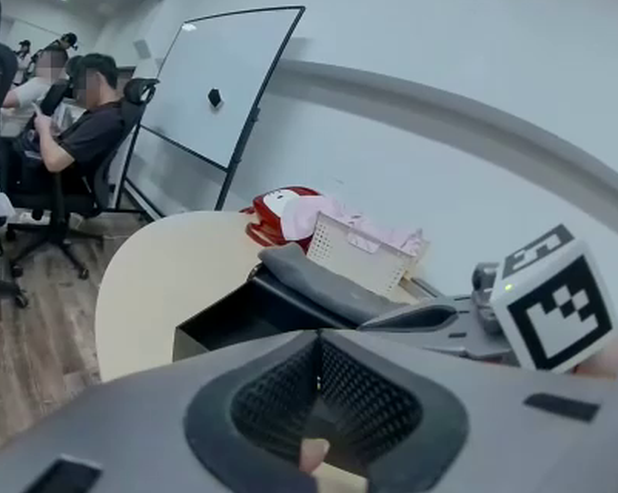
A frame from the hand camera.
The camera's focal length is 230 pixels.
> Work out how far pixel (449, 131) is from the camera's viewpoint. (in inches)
~31.9 in
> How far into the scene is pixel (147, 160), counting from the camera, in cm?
~183.1 cm
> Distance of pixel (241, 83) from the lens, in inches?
~36.5 in
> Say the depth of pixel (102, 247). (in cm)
~126.9 cm
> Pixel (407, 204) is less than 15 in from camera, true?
nope
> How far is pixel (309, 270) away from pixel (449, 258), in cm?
~79.0 cm
